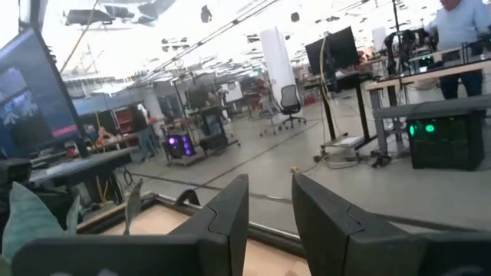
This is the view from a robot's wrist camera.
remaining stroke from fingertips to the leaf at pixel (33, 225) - 8.1 centimeters
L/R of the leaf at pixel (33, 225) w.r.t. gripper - Left
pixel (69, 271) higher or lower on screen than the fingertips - Lower
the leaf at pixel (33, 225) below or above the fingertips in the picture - Below
